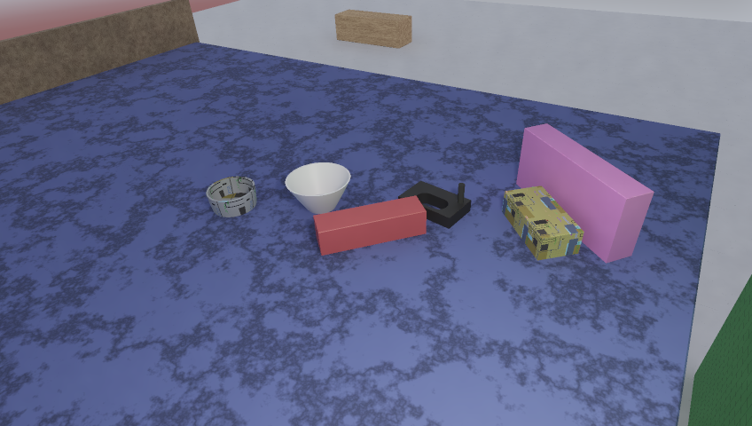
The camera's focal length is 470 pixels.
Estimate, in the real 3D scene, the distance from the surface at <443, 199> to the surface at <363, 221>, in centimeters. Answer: 14.6 cm.
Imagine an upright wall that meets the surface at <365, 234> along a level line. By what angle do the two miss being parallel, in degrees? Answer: 0 deg.
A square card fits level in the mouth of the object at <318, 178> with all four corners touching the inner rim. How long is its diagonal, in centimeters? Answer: 9.7 cm.
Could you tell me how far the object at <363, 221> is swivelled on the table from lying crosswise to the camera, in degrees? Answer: 15 deg.
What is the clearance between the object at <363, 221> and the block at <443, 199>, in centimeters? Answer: 0.7 cm.
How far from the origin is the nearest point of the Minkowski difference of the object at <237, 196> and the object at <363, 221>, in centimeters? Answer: 13.6 cm.
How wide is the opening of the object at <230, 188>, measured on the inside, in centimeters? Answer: 7.1 cm.
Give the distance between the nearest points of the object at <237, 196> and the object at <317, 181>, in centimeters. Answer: 6.0 cm.
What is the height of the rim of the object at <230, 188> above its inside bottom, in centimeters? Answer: 2.9 cm.
